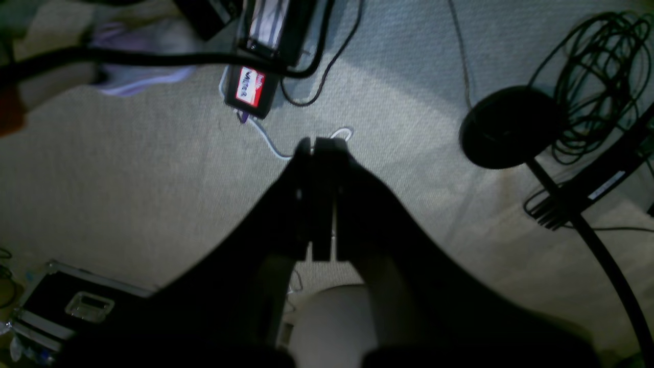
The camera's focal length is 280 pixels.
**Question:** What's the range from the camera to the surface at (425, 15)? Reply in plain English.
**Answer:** The depth is 237 mm.

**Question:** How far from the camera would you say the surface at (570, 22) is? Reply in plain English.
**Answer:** Roughly 229 mm from the viewpoint.

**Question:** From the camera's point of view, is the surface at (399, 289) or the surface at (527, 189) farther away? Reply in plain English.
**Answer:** The surface at (527, 189), by depth.

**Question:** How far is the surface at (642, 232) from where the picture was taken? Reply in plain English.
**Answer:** Looks like 356 mm.

